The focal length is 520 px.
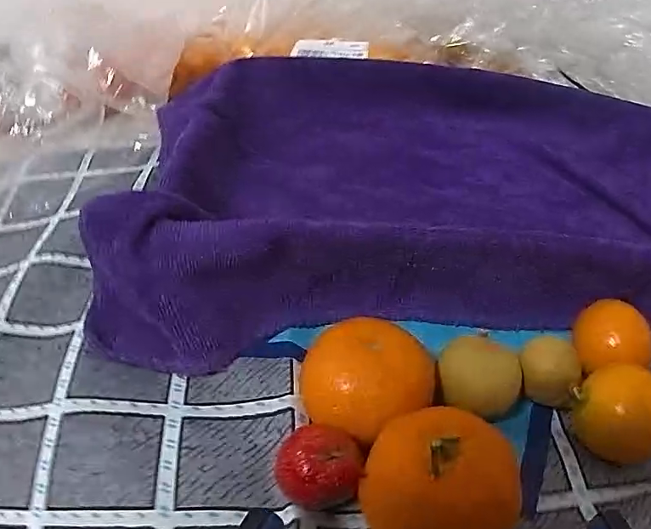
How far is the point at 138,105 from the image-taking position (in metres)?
0.31

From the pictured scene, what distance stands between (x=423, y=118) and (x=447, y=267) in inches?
7.32

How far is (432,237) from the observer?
0.570ft

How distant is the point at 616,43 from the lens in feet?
1.33

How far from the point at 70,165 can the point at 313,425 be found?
23.3cm

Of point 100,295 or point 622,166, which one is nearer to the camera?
point 100,295

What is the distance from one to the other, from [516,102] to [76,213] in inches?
11.09

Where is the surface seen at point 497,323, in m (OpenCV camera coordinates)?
(0.064, 0.021, 0.186)

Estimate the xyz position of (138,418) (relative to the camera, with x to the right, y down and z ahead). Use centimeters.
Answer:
(-6.1, 4.5, 15.4)

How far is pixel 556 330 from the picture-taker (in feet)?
0.61

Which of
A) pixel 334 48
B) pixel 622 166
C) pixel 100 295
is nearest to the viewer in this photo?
pixel 100 295

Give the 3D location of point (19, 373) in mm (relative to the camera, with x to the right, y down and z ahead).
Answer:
(-115, 32, 167)

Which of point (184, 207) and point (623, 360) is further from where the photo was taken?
point (184, 207)

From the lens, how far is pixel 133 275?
165mm

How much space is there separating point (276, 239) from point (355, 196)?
0.300 ft

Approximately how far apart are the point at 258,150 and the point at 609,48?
343mm

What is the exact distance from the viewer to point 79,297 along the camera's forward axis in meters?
0.20

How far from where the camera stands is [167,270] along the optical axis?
0.16 m

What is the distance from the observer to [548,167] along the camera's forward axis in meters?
0.29

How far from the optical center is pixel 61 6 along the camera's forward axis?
1.067ft

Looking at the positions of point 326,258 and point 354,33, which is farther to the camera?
point 354,33

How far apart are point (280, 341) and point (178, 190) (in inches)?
2.92

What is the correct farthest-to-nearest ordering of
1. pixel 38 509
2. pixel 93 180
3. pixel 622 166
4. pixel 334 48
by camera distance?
pixel 334 48 → pixel 622 166 → pixel 93 180 → pixel 38 509
